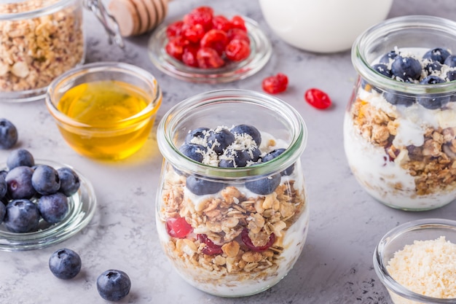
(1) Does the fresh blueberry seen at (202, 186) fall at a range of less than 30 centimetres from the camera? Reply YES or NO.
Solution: NO
